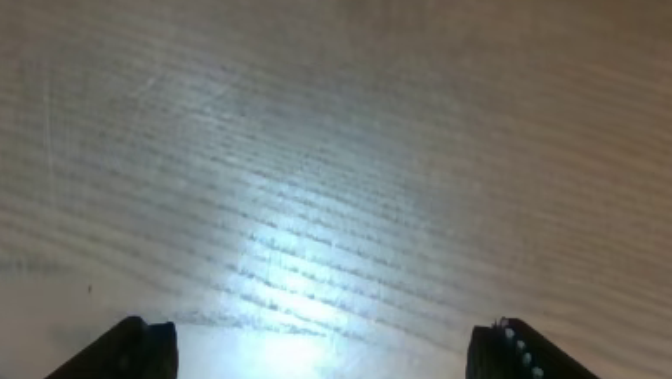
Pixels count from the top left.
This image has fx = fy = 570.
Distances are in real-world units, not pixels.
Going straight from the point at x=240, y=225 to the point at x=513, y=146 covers 4.0 inches.
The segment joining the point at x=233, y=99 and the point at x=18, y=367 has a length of 6.0 inches.
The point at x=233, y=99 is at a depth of 7.6 inches.
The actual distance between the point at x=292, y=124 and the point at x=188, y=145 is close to 1.5 inches.
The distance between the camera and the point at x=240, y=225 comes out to 8.3 inches.
